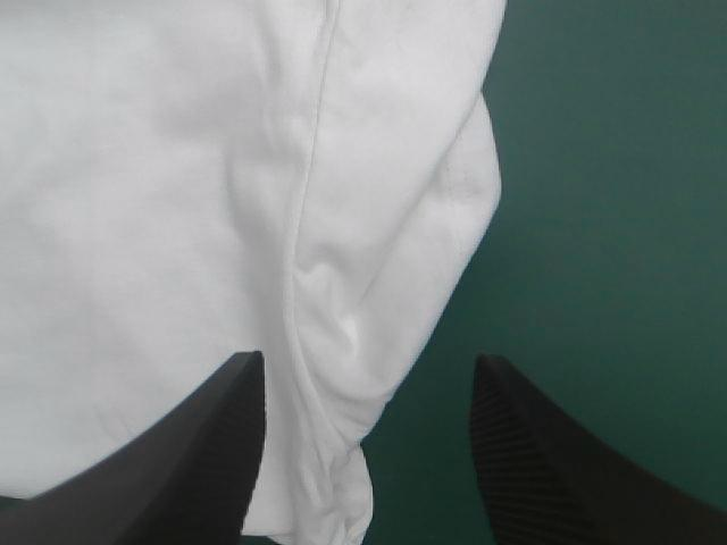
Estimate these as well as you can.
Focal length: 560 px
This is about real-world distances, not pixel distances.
Between pixel 445,304 and pixel 415,57, the distance is 9.1 centimeters.
The z-distance from the camera to pixel 542,42 is 20.8 centimeters.
In terms of distance to the camera, between pixel 415,57 and pixel 64,464 the larger belongs to pixel 64,464.
distance from pixel 143,411 to pixel 64,464 is roughly 4.2 centimeters
